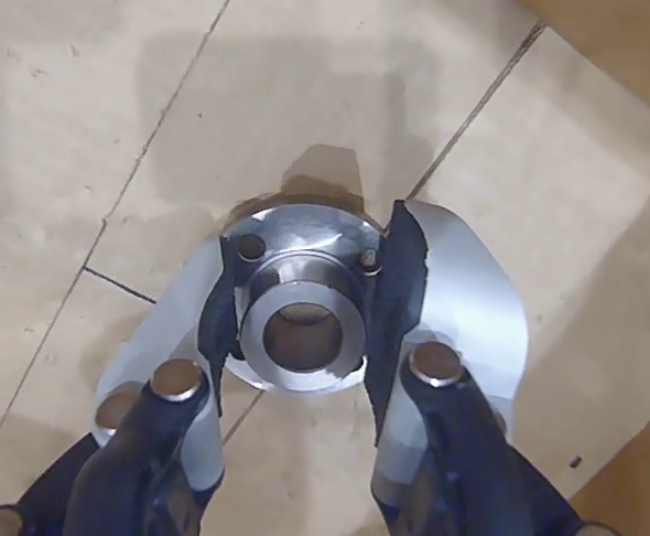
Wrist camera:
**The spot at (342,83) is how far from the spot at (497,14)?
[A] 69mm
[B] 39mm
[C] 22mm
[D] 12mm**
[B]

**From the camera, how far is the spot at (443,56)?
[A] 56mm
[B] 122mm
[C] 26mm**
[B]

**Based on this photo, what's the distance between the spot at (115,60) and the spot at (33,271)?
[A] 57mm
[B] 30mm**
[A]

